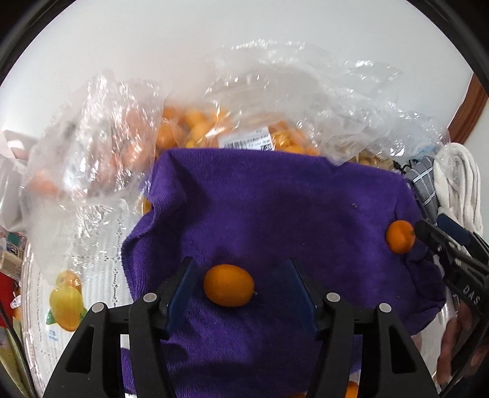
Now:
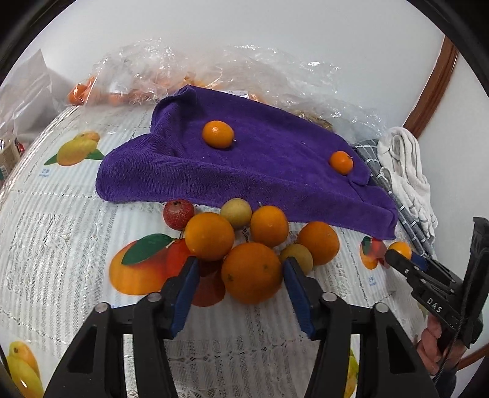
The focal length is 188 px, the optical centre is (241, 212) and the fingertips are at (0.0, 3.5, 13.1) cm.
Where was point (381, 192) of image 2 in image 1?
[436, 271]
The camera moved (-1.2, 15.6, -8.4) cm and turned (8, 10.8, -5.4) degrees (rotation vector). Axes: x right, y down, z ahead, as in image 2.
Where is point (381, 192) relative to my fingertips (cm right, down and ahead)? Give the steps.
Same point in image 1: (436, 271)
Lens distortion: too large to triangulate
Estimated depth ≈ 24.5 cm
Right of the camera ≈ 23.0 cm
Down from the camera ≈ -3.4 cm
From the fingertips = (right, down, depth) − fingertips = (23.0, -3.4, 24.5) − (0.0, 3.5, 13.1) = (23.0, -6.9, 11.4) cm
Between the fingers? no
